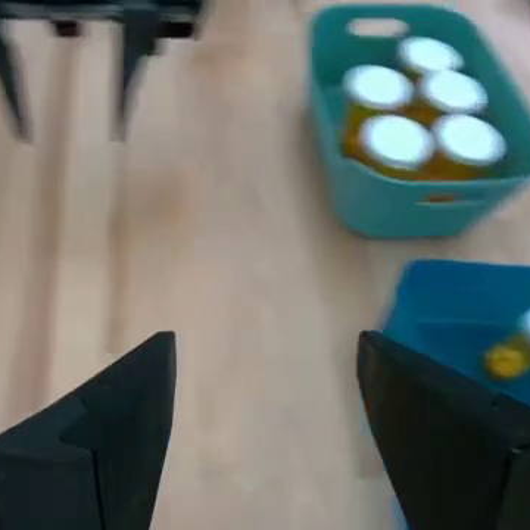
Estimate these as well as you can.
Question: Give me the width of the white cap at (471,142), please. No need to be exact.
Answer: 5 cm

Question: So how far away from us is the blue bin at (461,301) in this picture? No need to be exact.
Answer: 31 cm

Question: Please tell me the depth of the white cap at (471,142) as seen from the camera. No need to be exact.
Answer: 34 cm

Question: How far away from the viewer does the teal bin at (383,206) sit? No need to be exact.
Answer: 33 cm

